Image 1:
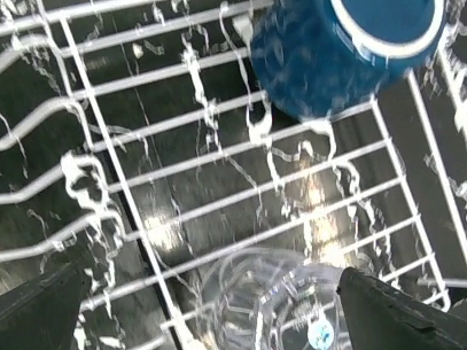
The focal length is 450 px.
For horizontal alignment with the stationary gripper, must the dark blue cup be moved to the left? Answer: Yes.
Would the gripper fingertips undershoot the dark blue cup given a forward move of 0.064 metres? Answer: Yes.
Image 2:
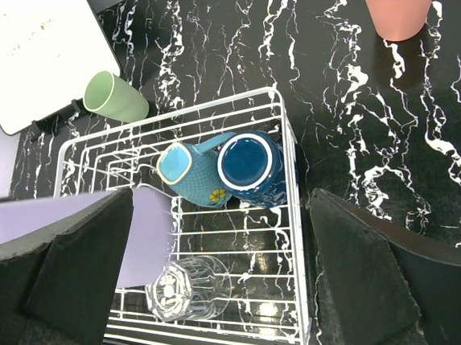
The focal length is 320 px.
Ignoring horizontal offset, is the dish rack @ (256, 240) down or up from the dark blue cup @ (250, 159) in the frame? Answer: down
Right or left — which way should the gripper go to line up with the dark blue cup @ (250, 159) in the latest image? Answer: right
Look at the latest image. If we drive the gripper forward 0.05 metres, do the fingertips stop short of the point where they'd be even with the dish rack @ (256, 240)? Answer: Yes.
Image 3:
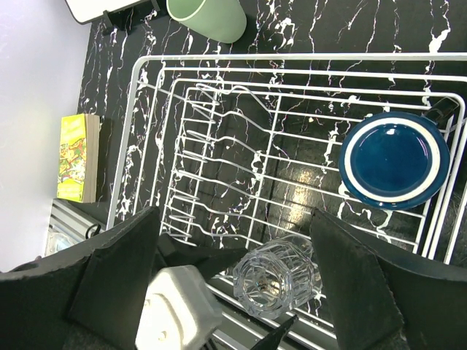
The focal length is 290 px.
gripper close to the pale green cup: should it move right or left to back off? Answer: right
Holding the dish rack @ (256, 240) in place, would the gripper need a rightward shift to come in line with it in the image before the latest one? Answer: Yes.
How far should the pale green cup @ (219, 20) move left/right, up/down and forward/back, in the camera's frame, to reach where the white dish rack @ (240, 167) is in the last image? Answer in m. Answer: 0.029 to the right, 0.200 down, 0.044 forward
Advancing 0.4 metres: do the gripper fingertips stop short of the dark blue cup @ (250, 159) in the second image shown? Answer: No.
